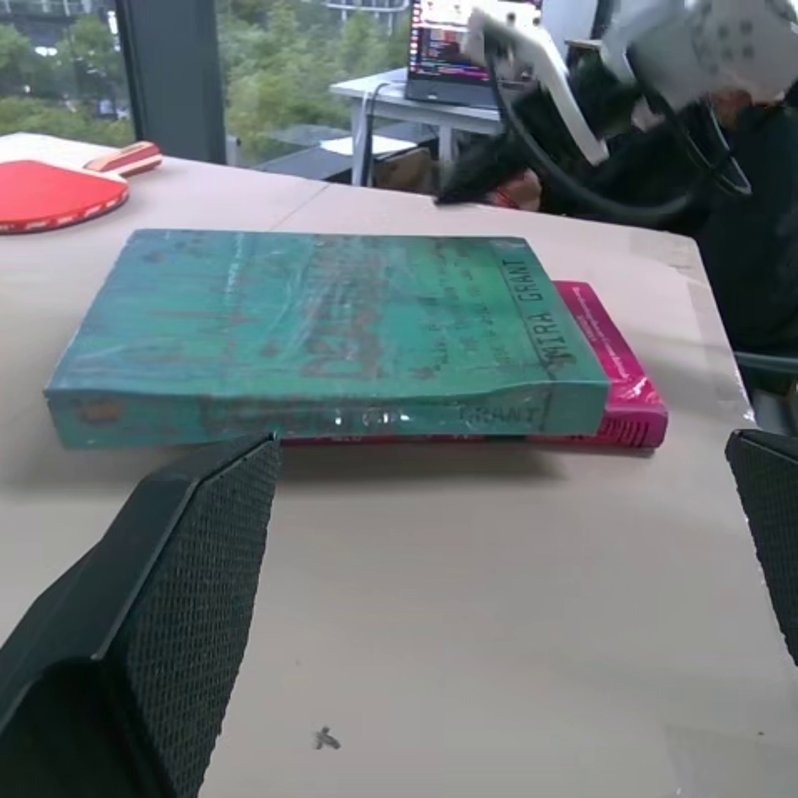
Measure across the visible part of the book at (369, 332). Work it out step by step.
Real size ≈ 24.0 cm
Endpoints: (72, 340), (578, 327)
Size in pixels = √((578 − 72)² + (340 − 327)²) = 506 px
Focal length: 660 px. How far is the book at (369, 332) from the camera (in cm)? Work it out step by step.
Distance from the camera = focal length × real size / size in pixels = 660 × 24.0 / 506 = 31.3 cm
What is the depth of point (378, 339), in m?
0.32
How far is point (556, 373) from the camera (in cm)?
30.1
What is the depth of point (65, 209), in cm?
53.3
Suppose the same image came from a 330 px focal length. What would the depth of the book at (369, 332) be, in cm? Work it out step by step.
Distance from the camera = focal length × real size / size in pixels = 330 × 24.0 / 506 = 15.7 cm
